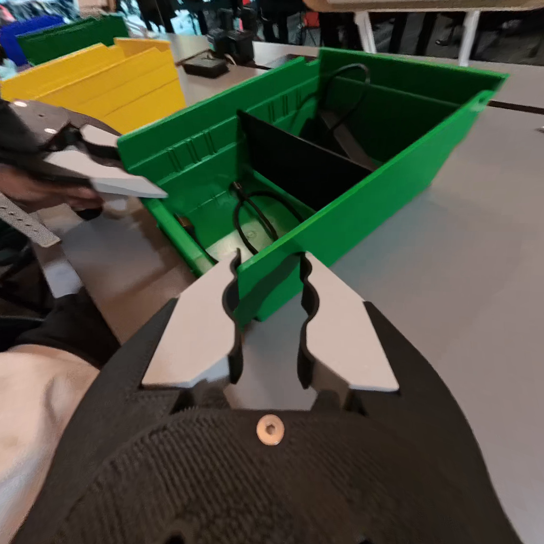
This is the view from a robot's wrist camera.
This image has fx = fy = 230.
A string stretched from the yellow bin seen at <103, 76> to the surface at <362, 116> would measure 16.3 in.
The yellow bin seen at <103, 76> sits 14.6 in from the camera.
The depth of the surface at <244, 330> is 8.0 in.
